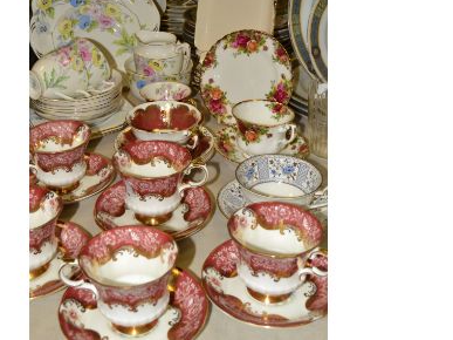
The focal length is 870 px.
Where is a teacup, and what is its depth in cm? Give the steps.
Position in the image: (128, 276)
Opposite edges: (123, 226), (134, 333)
Size in pixels = sqrt((134 - 123)**2 + (333 - 226)**2) = 108 px
Actual size ~ 11.0 cm
Distance = focal length * actual size / size in pixels = 870 * 11.0 / 108 = 88.6 cm
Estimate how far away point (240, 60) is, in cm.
124.5
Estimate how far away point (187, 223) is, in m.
1.03
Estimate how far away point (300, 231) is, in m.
0.93
